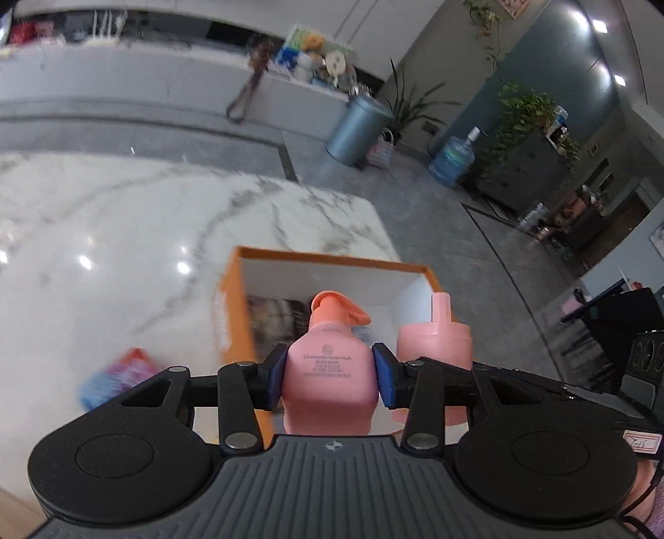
<question>I want to know how far the orange box at 233,314 is from the camera. [m]</question>
<answer>roughly 0.29 meters</answer>
<question>Find out if the pink pump bottle at 330,385 is farther than 0.09 meters from the camera
Yes or no?</question>
<answer>yes</answer>
<question>Which is the closer of the two, the spot at 528,118 or the marble table at 103,248?</question>
<answer>the marble table at 103,248</answer>
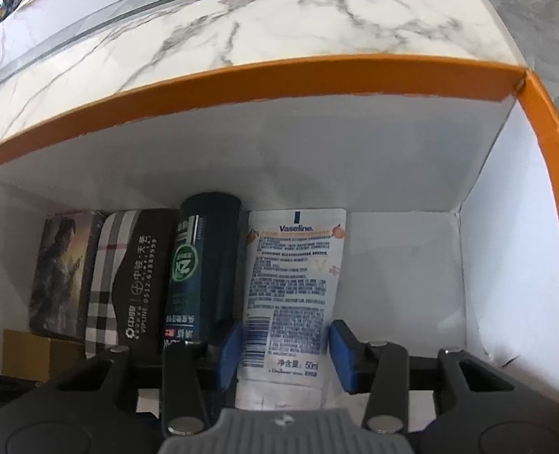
<question>I want to know how far the white Vaseline tube at 292,277 is from the camera. [m]</question>
<answer>roughly 0.17 meters</answer>
<question>Find out if the spot at 233,249 is farther than 0.3 meters from the camera
Yes or no?</question>
<answer>no</answer>
<question>Which is the closer of the two, the orange-rimmed box at 555,132 or the spot at 229,101?</question>
<answer>the orange-rimmed box at 555,132</answer>
